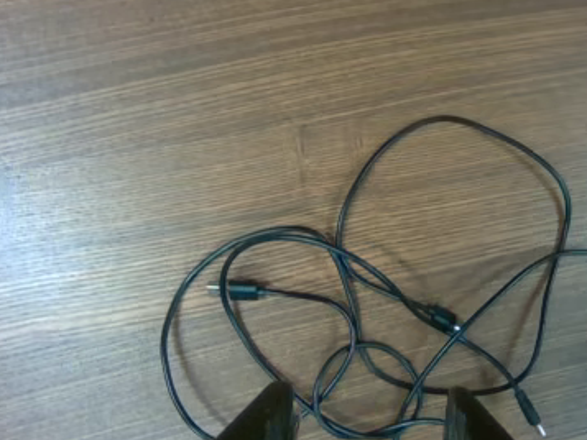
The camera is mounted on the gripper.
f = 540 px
Operator: How far away from the viewer does the point at x=362, y=2 sit in inches? Answer in a sentence.
Robot: Its depth is about 12.9 in.
Operator: I'd like to know the distance between the point at x=495, y=160 and the point at x=217, y=417. (Unit: inches) Tell me briefly.
Robot: ~9.1 in
Operator: How far back from the lens is the point at x=142, y=388 in inches? Answer in a sentence.
Robot: The camera is 12.6 in from the point at x=142, y=388.
Operator: Is it more than 6.2 in from the camera to the point at x=571, y=403?
Robot: Yes.
Operator: Work out how far the point at x=362, y=2 is from the point at x=571, y=403. (Unit: inches) Tell me briefly.
Robot: About 11.4 in.
Operator: Let me check the distance from the point at x=142, y=388 to the point at x=454, y=61. (Unit: inches) Tell me briefly.
Robot: Estimated: 10.7 in.
Operator: Depth estimate for the point at x=217, y=417, please. (Unit: inches) Tell me briefly.
Robot: Close to 12.6 in.
